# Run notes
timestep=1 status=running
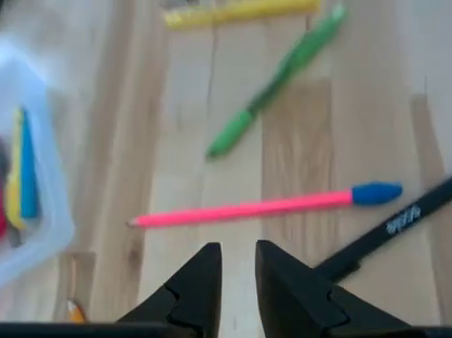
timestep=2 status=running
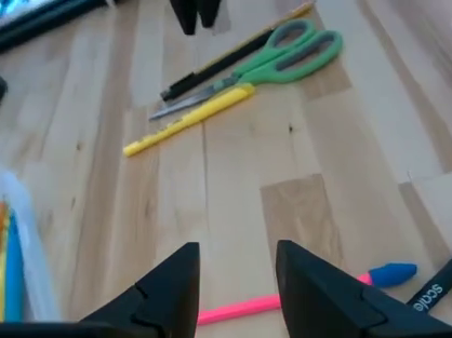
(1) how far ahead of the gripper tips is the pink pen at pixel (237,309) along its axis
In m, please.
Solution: 0.086
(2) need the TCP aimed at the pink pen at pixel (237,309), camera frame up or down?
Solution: down
